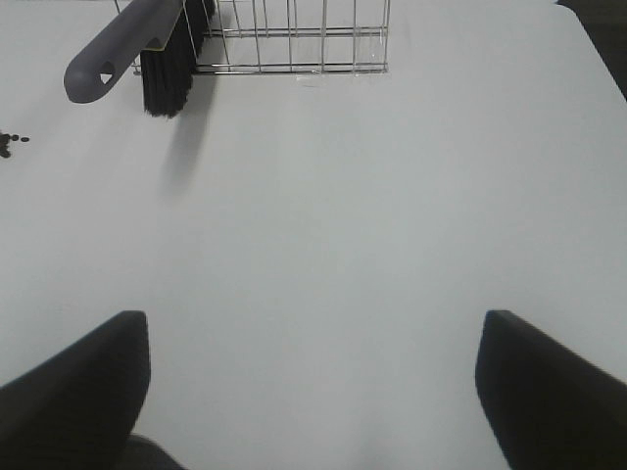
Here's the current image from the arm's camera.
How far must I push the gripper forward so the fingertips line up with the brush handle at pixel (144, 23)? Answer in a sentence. The axial distance from the jaws to the brush handle at pixel (144, 23) is 374 millimetres.
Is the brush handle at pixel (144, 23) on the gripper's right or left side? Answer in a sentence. To bring the tool in line with the brush handle at pixel (144, 23), nudge it left.
